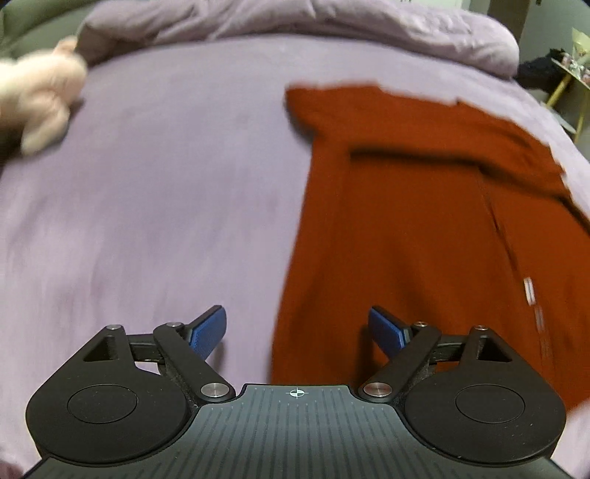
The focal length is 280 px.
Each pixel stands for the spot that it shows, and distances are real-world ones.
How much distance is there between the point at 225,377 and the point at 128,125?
0.380 meters

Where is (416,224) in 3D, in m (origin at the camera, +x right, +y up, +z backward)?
(0.099, 0.017, -0.211)

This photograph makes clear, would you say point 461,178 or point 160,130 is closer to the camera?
point 461,178

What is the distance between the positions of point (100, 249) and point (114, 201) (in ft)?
0.202

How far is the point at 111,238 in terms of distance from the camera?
212mm

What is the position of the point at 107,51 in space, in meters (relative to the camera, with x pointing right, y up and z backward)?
(-0.658, 0.677, -0.611)

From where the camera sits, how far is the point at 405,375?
2.63 inches

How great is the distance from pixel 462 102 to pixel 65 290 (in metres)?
0.627

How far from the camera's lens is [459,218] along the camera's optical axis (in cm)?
21.9

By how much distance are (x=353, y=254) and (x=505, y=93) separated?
2.501 feet

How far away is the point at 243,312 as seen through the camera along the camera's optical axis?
18.2cm

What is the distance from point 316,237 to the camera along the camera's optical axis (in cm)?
20.3

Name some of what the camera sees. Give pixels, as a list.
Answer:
- pink plush toy [41,100]

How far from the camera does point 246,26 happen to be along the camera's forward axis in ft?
2.015

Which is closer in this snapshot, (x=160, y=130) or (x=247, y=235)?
(x=247, y=235)

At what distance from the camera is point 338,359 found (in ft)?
0.486

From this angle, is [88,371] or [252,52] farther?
[252,52]

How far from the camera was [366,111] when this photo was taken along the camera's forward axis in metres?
0.334
